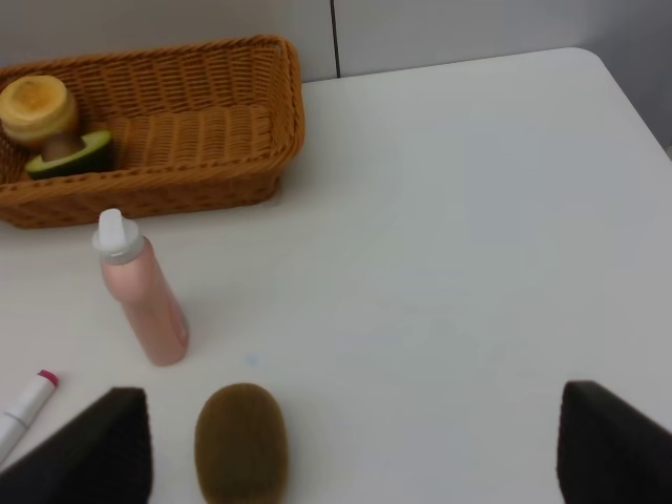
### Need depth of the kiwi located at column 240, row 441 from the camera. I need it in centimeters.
Looks like 37 cm.

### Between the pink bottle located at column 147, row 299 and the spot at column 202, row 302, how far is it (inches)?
~4 in

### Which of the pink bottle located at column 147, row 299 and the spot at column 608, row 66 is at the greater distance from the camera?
The spot at column 608, row 66 is further away.

